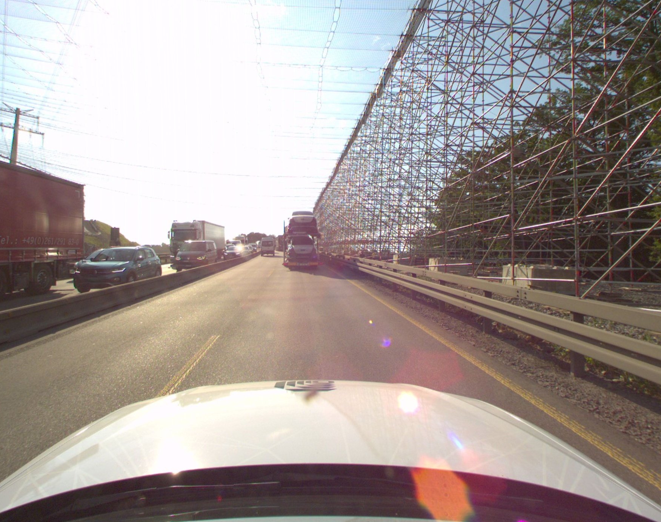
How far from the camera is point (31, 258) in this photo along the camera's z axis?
1079 centimetres

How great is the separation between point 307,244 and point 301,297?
12.1 metres

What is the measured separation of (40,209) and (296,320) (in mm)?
9963

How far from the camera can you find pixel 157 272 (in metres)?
14.3

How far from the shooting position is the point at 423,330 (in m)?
6.61

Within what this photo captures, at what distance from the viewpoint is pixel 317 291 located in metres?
12.1

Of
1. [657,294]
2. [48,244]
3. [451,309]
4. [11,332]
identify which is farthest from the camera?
[657,294]

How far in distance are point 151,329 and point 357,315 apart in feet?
13.6

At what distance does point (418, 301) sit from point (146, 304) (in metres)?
7.29

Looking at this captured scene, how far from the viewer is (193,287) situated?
1334 centimetres

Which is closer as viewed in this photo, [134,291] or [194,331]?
[194,331]

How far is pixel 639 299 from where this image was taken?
11893 mm

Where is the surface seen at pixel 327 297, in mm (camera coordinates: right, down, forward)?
(-130, 1031, 10601)

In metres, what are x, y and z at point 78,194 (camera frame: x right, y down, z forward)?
(-9.68, -2.51, 13.15)

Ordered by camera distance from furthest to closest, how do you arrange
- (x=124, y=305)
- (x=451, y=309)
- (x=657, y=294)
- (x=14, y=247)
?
(x=657, y=294) > (x=14, y=247) > (x=124, y=305) > (x=451, y=309)

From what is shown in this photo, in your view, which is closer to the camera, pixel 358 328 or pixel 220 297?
pixel 358 328

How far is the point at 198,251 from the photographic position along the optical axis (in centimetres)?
2270

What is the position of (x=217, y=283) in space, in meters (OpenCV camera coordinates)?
(-4.71, 0.91, 14.92)

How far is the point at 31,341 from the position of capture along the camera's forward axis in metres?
5.76

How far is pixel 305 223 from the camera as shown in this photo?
22242mm

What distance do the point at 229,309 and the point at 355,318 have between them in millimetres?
3111

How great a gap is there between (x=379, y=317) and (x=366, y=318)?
0.31m

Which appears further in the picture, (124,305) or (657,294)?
(657,294)
